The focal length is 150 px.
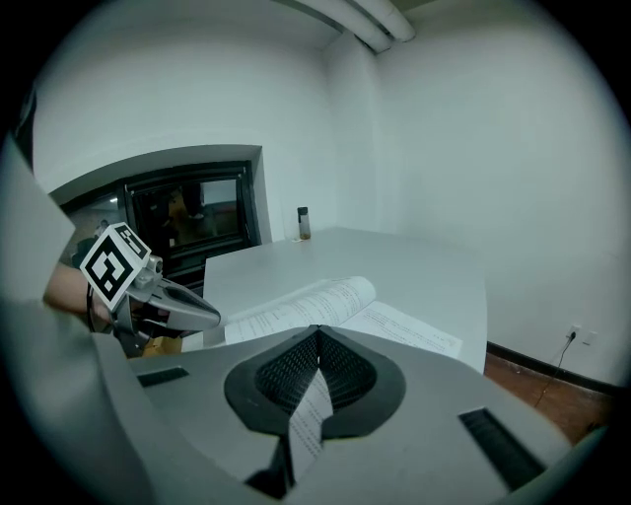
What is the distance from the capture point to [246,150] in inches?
30.07

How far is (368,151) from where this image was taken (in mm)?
849

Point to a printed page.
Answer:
[311, 413]

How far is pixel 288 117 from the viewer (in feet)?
2.576

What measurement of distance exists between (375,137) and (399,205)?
50.6 centimetres

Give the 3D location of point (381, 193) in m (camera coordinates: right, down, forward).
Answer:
(0.417, -0.406, 0.910)

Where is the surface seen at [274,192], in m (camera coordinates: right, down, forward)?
(-0.271, -0.384, 0.865)

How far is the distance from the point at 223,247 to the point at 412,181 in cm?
176.7

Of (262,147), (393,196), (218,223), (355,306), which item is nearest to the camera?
(355,306)

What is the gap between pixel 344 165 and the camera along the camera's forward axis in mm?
1031

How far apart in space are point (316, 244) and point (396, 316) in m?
0.580

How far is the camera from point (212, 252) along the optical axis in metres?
1.332

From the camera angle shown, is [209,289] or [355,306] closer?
[355,306]

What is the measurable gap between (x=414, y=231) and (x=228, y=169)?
1392 mm

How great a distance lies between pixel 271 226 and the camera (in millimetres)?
902

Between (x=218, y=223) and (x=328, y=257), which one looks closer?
(x=328, y=257)

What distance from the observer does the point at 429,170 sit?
29.78 inches

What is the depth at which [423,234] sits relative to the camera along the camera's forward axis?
2.980ft
